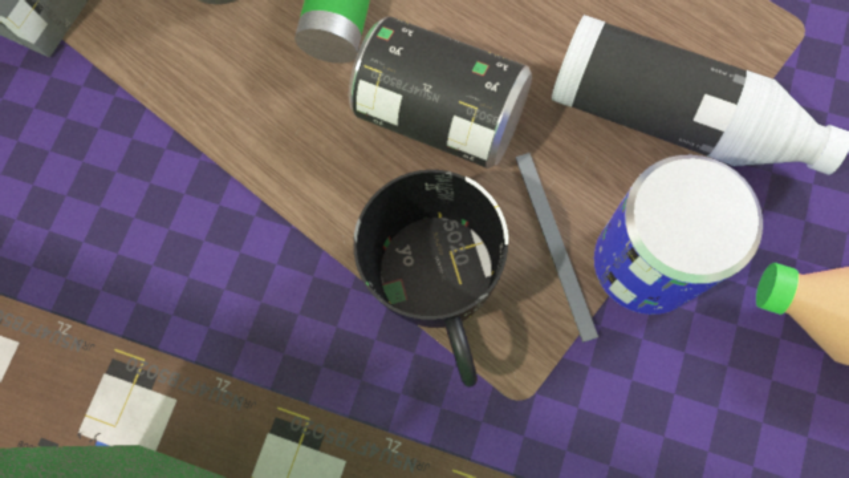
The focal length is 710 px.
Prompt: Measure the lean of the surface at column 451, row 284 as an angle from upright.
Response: roughly 90 degrees

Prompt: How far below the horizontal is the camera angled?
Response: roughly 74 degrees

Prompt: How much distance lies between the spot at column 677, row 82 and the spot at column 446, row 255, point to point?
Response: roughly 19.1 cm

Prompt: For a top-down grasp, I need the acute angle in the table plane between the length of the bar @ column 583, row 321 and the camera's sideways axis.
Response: roughly 73 degrees

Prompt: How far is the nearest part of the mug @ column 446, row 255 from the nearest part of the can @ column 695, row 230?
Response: roughly 6.3 cm

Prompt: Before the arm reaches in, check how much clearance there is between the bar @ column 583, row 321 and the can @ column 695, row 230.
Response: roughly 1.4 cm

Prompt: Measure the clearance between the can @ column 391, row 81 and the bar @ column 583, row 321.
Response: roughly 0.9 cm

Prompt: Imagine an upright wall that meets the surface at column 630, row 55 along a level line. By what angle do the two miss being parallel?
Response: roughly 90 degrees

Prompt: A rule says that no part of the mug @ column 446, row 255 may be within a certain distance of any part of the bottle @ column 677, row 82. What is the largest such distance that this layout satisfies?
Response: roughly 10.2 cm

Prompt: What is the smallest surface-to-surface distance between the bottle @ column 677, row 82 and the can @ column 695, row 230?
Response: roughly 4.2 cm

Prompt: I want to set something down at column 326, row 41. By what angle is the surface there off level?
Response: roughly 90 degrees

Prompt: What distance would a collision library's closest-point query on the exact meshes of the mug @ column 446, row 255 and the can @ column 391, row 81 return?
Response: roughly 3.1 cm

